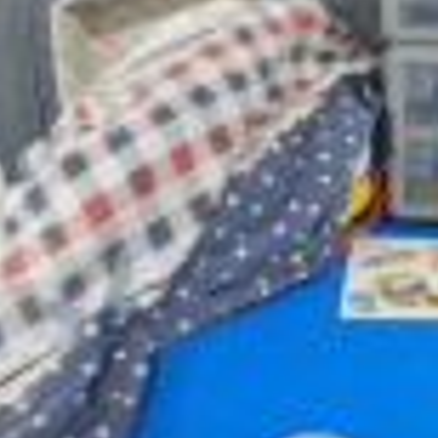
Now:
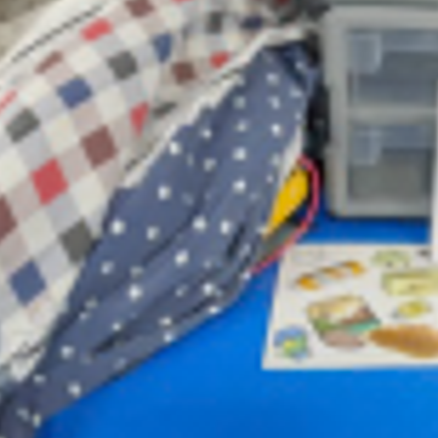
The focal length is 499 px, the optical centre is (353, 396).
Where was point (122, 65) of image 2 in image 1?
[235, 80]
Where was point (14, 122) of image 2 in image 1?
[154, 111]
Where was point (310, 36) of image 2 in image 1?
[374, 70]
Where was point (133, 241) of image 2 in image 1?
[242, 214]
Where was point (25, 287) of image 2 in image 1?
[157, 236]
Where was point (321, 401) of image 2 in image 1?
[385, 338]
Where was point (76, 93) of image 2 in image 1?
[202, 97]
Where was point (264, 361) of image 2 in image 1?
[340, 312]
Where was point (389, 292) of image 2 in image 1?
out of view
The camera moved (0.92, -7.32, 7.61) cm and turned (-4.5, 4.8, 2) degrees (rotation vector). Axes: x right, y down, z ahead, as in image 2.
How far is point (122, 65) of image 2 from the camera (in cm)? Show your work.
In image 1: (235, 80)
Lens distortion: too large to triangulate
Estimated depth ≈ 22.5 cm
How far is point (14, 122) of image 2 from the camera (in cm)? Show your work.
In image 1: (154, 111)
Lens distortion: too large to triangulate
Estimated depth ≈ 18.9 cm
